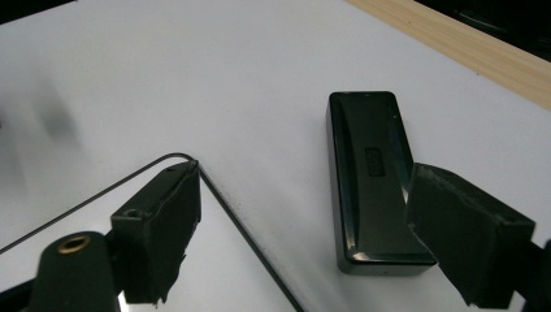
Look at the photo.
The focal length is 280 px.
measured depth of the black eraser at pixel 373,176: 17.1 cm
the spot at 486,147 camera range: 20.9 cm
front-most of the spot at 217,146, the worktop at pixel 195,78: The spot at 217,146
camera range to the spot at 29,59: 31.4 cm
the spot at 364,289 distance to camera: 16.2 cm
closest between the spot at 40,95 and the spot at 163,233: The spot at 163,233
depth to the spot at 391,130: 18.9 cm
